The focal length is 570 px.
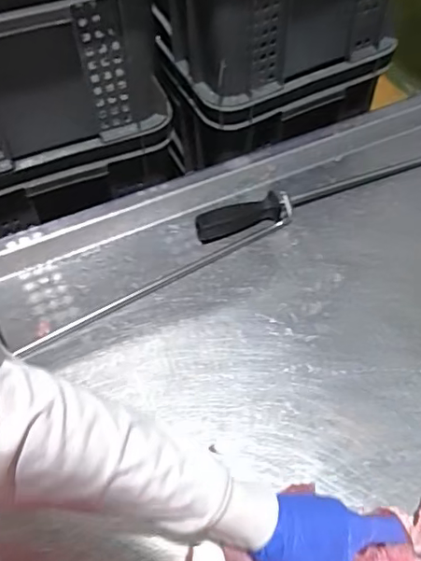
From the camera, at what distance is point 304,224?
0.804 metres

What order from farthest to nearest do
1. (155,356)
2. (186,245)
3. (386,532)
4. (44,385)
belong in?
(186,245) > (155,356) > (386,532) > (44,385)

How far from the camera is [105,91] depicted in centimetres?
77.1

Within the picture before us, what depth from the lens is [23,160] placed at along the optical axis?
2.605ft

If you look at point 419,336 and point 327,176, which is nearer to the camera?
point 419,336

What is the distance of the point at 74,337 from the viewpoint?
70.8cm

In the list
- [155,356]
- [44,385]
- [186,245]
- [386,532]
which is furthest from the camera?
[186,245]

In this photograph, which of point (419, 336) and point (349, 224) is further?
point (349, 224)

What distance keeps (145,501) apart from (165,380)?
9.94 inches

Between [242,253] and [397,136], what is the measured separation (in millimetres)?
340

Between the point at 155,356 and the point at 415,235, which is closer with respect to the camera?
the point at 155,356

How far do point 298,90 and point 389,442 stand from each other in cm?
55.9

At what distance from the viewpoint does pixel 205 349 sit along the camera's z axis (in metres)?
0.706

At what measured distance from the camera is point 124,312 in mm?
727

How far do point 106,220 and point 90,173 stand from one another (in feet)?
0.358

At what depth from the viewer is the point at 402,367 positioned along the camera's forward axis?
68.9 centimetres

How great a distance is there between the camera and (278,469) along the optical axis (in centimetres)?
62.5

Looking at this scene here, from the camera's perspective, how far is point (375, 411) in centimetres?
66.0

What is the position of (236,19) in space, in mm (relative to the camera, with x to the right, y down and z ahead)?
(36, -357, 763)

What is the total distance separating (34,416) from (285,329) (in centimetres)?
39.1

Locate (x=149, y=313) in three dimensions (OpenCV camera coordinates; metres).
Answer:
(-0.078, 0.042, 0.729)

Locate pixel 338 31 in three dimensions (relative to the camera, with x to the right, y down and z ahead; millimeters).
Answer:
(199, -387, 869)

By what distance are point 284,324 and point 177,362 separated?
0.468ft
